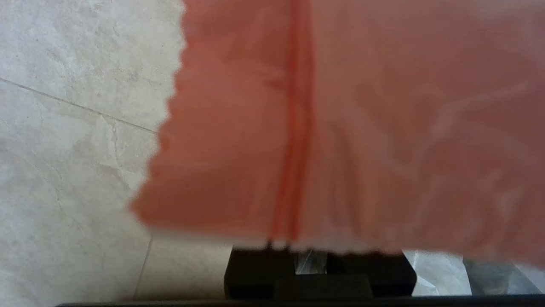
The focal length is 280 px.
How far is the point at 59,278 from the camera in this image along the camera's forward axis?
49.6 centimetres

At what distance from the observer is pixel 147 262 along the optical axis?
1.584 feet

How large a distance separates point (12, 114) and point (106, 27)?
175mm

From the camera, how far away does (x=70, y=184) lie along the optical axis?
1.331 ft

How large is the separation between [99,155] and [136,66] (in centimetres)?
14.3

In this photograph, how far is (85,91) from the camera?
344 mm

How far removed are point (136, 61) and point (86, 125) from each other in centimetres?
11.6

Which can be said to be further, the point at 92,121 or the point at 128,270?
the point at 128,270

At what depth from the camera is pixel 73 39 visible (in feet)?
1.037

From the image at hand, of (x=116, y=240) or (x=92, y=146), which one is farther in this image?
(x=116, y=240)

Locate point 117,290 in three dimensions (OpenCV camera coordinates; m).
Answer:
(-0.289, 0.249, 0.516)

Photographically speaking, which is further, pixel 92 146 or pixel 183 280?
pixel 183 280

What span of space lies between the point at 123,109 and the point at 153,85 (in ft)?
0.175

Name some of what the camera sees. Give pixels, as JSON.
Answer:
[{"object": "orange band", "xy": [297, 128]}]

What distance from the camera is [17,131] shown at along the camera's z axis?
1.200ft

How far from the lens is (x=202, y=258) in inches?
18.91

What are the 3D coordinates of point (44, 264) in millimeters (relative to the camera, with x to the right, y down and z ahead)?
(-394, 186, 480)

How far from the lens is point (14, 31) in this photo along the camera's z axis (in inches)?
12.24
